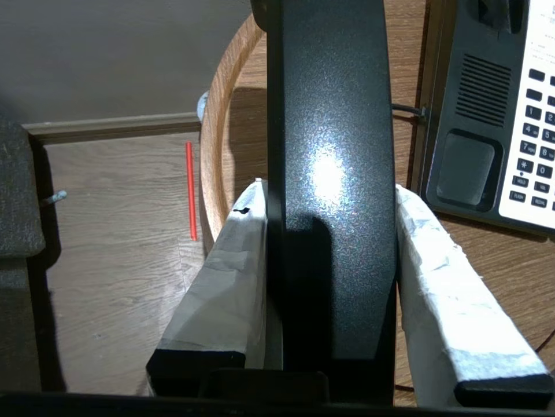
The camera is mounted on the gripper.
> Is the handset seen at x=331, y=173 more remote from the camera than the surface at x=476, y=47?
No.
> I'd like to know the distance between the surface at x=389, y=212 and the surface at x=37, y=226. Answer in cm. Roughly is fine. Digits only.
72
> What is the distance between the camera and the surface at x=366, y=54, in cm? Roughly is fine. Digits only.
10
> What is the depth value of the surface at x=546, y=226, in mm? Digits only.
296
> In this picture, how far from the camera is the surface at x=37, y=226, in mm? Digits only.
656
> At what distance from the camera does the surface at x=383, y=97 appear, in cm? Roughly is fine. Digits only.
10
